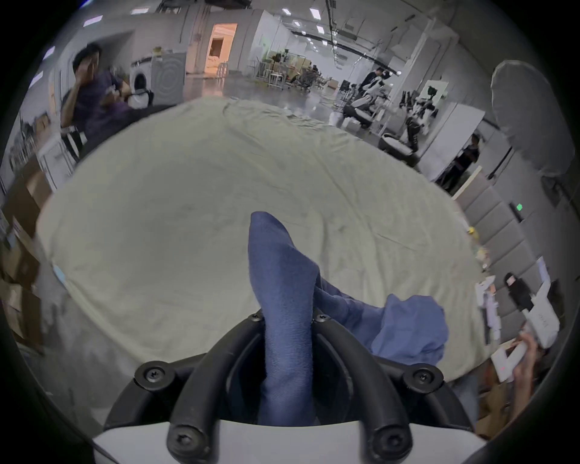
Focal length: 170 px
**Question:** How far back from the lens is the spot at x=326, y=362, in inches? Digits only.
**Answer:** 2.6

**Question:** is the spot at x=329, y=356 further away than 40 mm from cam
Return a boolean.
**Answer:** true

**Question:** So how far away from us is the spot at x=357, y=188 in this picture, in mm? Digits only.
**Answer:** 498

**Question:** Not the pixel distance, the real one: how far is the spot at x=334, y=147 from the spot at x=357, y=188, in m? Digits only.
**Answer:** 0.281

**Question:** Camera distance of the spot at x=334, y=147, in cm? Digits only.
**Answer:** 66.1

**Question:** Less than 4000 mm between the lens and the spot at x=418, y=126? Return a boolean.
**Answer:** true

